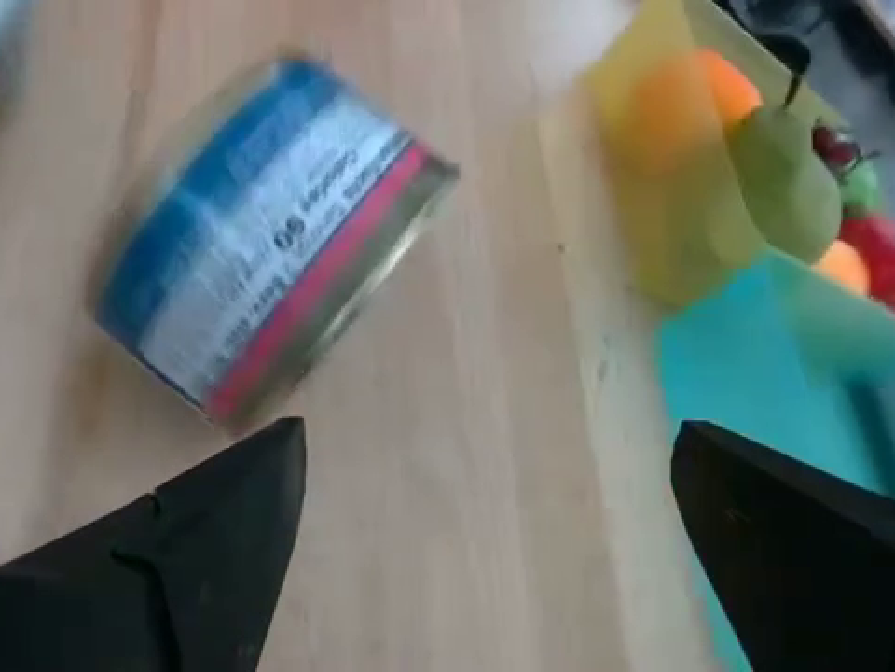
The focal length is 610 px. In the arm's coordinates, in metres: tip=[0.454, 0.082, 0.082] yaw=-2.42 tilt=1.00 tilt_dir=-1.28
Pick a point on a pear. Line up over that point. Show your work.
Pear: at (789, 185)
Going straight down, the gripper lands at: (302, 524)
Offset right in the image ≈ 0.188 m
Offset up in the image ≈ 0.161 m
Image right, in the arm's axes = (cos(yaw), sin(yaw)) = (cos(-2.42), sin(-2.42)) = (-0.751, -0.661)
Image up, in the arm's axes = (-sin(yaw), cos(yaw)) = (0.661, -0.751)
Move = offset right · image right + offset up · image up = 0.188 · (-0.751, -0.661) + 0.161 · (0.661, -0.751) = (-0.035, -0.245) m
Target = tip + move = (0.454, 0.082) + (-0.035, -0.245) = (0.419, -0.163) m
Length of the move = √((-0.035)² + (-0.245)²) = 0.247 m
Already lined up (within 0.02 m)? 0.247 ≥ 0.02, so no
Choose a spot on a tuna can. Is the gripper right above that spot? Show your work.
Tuna can: at (271, 215)
Going straight down, the gripper lands at: (302, 524)
Offset right in the image ≈ -0.042 m
Offset up in the image ≈ 0.041 m
Image right, in the arm's axes = (cos(yaw), sin(yaw)) = (cos(-2.42), sin(-2.42)) = (-0.751, -0.661)
Image up, in the arm's axes = (-sin(yaw), cos(yaw)) = (0.661, -0.751)
Move = offset right · image right + offset up · image up = -0.042 · (-0.751, -0.661) + 0.041 · (0.661, -0.751) = (0.059, -0.003) m
Target = tip + move = (0.454, 0.082) + (0.059, -0.003) = (0.513, 0.079) m
Length of the move = √(0.059² + (-0.003)²) = 0.059 m
Lined up (within 0.02 m)? 0.059 ≥ 0.02, so no
